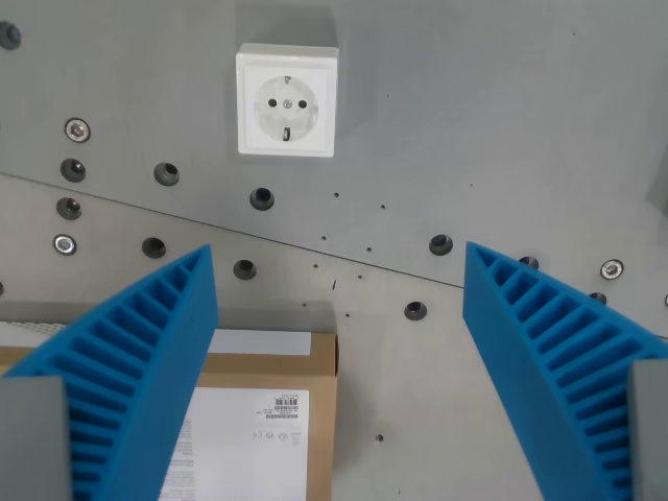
Give the pixel coordinates of a white socket. Write skip for anything that's not in the picture. <287, 101>
What's the z-distance of the cardboard box seen at <297, 361> from the camera, in cm? A rough figure will do. Write skip for anything that's not in the picture. About 47 centimeters.
I'd like the distance from the camera to point <210, 168>. Measure in cm. A rough figure will do. About 46 centimeters.
How far off is point <135, 69> from whoever took this picture, in cm? A rough figure will do. About 43 centimeters.
